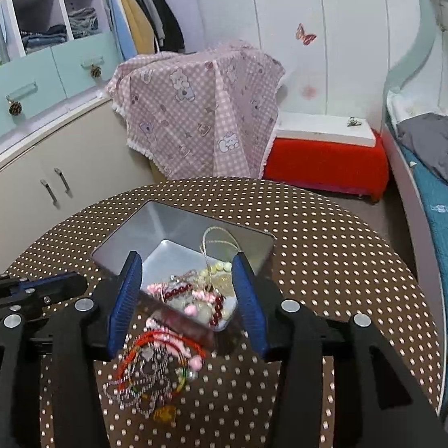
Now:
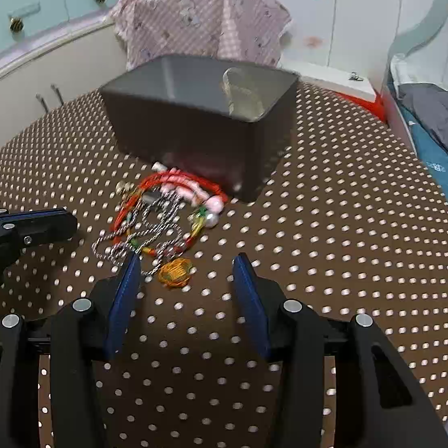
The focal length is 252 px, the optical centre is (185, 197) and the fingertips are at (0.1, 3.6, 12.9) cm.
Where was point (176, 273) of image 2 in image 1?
[165, 416]
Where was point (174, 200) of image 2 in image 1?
[164, 355]
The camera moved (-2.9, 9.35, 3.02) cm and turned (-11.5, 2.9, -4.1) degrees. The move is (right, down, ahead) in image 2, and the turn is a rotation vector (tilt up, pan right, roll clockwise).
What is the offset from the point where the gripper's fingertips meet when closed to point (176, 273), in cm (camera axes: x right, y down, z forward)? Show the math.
Same point in image 1: (165, 416)
Lens distortion: too large to triangulate
Depth by eye ≈ 13.5 cm
Right of the camera = (x - centre x) · depth / focal length = (176 - 185) · 13.5 / 252 = -0.5 cm
Down from the camera = (y - centre y) · depth / focal length = (273 - 197) · 13.5 / 252 = 4.1 cm
Offset = (right, down, depth) - fingertips = (-0.5, 4.1, 13.5) - (0.1, 3.6, 12.9) = (-0.6, 0.5, 0.6) cm
Would the fingertips close on that exact spot? yes
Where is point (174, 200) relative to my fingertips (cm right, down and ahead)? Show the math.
Same point in image 1: (164, 355)
Lens distortion: too large to triangulate
Depth by eye ≈ 17.9 cm
Right of the camera = (x - centre x) · depth / focal length = (174 - 185) · 17.9 / 252 = -0.8 cm
Down from the camera = (y - centre y) · depth / focal length = (200 - 197) · 17.9 / 252 = 0.2 cm
Offset = (right, down, depth) - fingertips = (-0.8, 0.2, 17.9) - (0.1, 3.6, 12.9) = (-0.9, -3.4, 5.0) cm
Would the fingertips close on that exact spot? no
